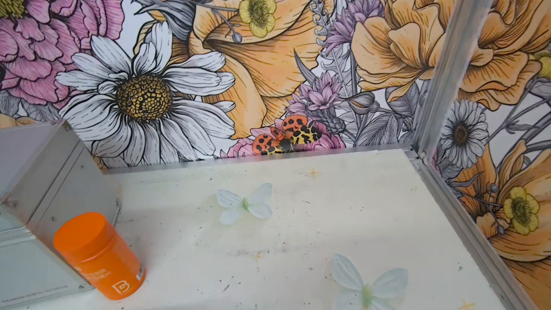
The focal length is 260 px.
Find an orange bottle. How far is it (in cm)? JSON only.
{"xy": [89, 242], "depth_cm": 27.4}
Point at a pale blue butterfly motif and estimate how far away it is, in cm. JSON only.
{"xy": [359, 295], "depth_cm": 33.7}
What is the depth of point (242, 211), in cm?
44.4
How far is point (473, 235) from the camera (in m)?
0.449
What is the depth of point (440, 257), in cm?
37.1
